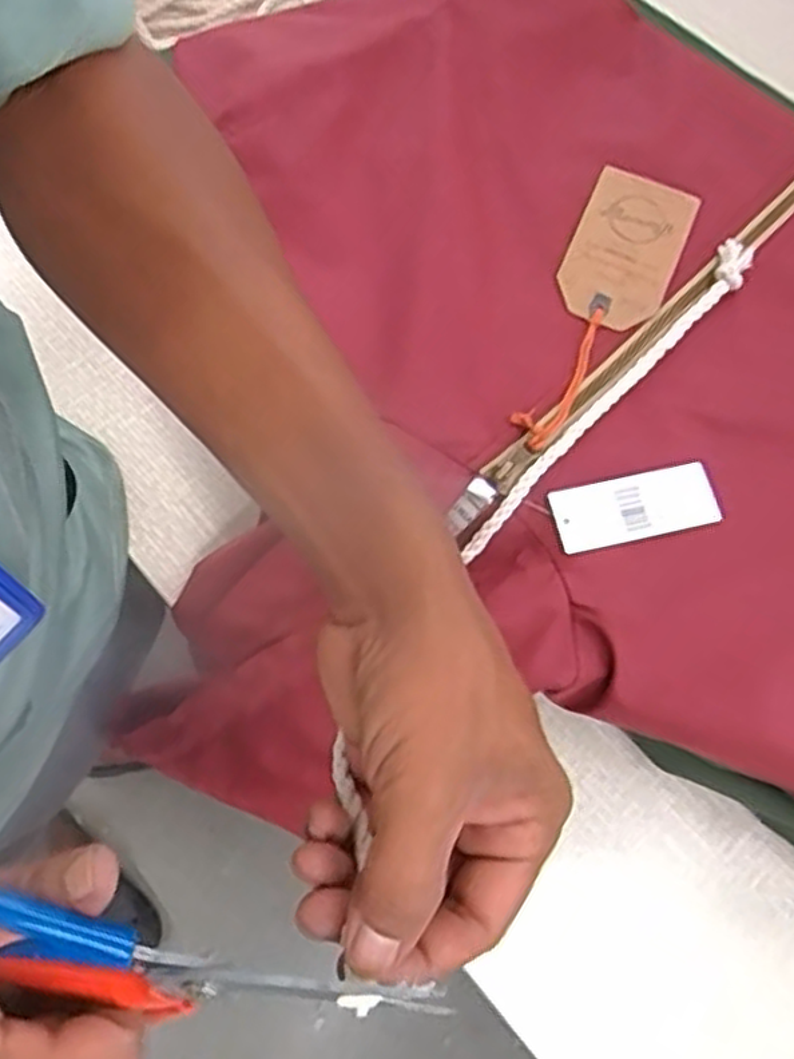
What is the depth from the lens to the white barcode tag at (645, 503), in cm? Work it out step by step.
Edges: (554, 524), (714, 491)
Actual size across the line of sight: about 8.2 cm
Size in the image = sqrt((714 - 554)^2 + (524 - 491)^2) = 163 px
Focal length: about 860 px
Depth = focal length * actual size / size in the image = 860 * 8.2 / 163 = 43.3 cm
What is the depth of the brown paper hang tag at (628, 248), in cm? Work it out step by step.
Edges: (657, 182), (600, 324)
Actual size across the line of sight: about 8.6 cm
Size in the image = sqrt((657 - 600)^2 + (324 - 182)^2) = 153 px
Depth = focal length * actual size / size in the image = 860 * 8.6 / 153 = 48.3 cm
